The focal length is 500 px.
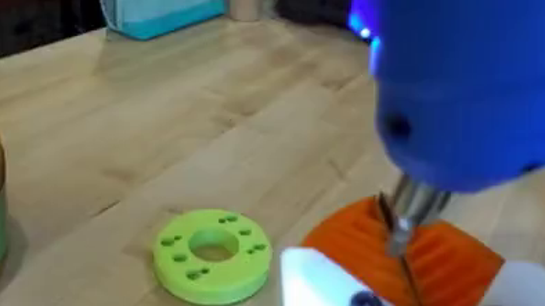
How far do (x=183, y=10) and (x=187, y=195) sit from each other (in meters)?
0.412

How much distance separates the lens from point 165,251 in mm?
355

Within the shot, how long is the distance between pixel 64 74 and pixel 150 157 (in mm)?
205

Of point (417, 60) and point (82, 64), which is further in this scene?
point (82, 64)

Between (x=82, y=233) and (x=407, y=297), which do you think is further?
(x=82, y=233)

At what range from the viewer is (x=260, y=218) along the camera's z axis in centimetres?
43.1

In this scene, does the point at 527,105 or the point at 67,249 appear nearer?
the point at 527,105

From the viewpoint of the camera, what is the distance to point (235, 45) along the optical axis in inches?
29.47

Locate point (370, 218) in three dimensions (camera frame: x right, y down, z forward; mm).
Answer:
(24, 16, 125)

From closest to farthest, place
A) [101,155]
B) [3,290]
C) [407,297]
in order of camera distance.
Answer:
[407,297] → [3,290] → [101,155]

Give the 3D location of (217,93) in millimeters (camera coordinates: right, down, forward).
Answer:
(-66, -71, 611)

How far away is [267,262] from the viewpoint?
36.2 centimetres

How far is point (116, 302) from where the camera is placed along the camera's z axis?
339 mm

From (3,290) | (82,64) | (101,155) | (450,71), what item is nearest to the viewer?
(450,71)

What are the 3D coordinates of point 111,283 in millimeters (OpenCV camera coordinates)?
(-115, 93, 352)

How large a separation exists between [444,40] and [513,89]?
0.013 m

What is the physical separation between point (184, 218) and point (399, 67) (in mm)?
320

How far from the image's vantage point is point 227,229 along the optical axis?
38.6cm

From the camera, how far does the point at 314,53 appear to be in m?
0.762

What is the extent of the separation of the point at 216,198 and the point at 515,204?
288 mm

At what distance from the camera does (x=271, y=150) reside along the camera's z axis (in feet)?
1.705

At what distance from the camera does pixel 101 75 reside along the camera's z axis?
61.5cm

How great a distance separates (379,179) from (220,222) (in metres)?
0.184
